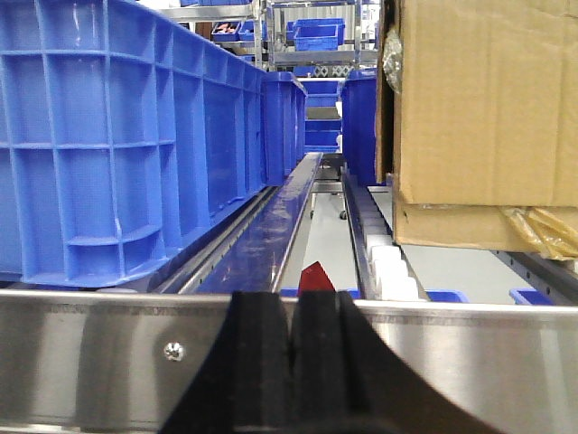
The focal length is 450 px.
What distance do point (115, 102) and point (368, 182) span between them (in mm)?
468

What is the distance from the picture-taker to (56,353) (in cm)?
20.3

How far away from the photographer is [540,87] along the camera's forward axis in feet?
1.004

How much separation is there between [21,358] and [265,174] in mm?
458

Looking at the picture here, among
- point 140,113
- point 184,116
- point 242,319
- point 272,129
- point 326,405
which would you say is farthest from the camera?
point 272,129

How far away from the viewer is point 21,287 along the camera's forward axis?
0.866 ft

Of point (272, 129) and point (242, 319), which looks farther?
point (272, 129)

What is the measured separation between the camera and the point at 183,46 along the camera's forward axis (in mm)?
316

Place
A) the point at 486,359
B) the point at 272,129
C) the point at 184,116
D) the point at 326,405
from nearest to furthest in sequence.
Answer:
the point at 326,405, the point at 486,359, the point at 184,116, the point at 272,129

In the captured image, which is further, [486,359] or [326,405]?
[486,359]

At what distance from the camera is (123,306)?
0.198 meters

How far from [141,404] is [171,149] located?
0.166 metres

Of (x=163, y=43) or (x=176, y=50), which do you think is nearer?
(x=163, y=43)

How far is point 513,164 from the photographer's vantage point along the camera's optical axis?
317mm

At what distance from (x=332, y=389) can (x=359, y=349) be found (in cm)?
1.2

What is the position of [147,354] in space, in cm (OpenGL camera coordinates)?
(-6.1, -6.6, -19.6)

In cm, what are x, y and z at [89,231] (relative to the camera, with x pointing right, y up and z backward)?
(-11.4, -1.6, -25.8)

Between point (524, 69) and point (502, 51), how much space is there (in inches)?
0.73

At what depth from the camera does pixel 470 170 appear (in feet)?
1.061

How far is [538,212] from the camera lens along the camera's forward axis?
321 mm

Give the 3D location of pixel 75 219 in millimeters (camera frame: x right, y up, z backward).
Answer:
(-121, -9, -256)

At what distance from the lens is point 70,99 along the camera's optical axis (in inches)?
9.45

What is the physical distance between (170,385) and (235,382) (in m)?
0.134
